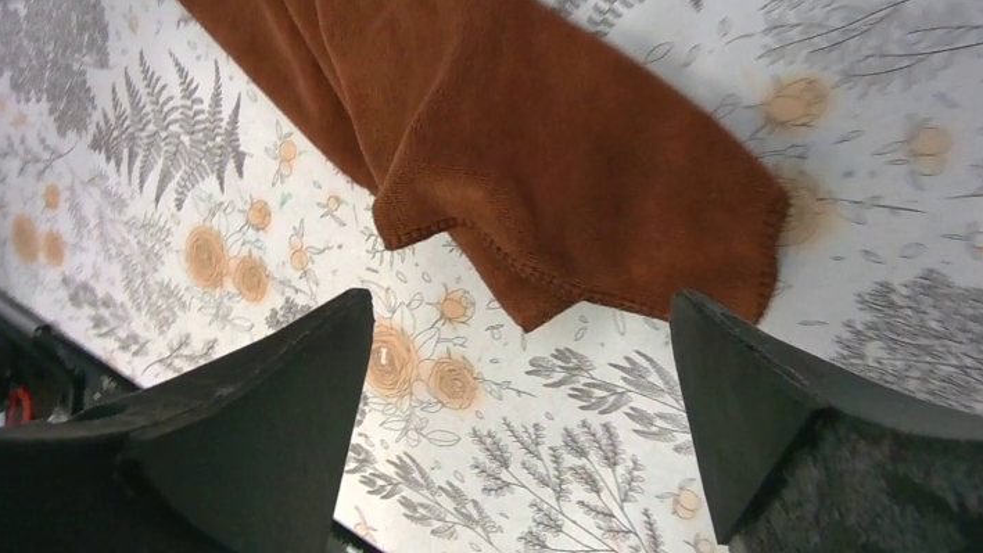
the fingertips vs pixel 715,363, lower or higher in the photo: higher
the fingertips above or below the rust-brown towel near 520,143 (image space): below
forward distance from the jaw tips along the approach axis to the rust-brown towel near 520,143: 0.100 m
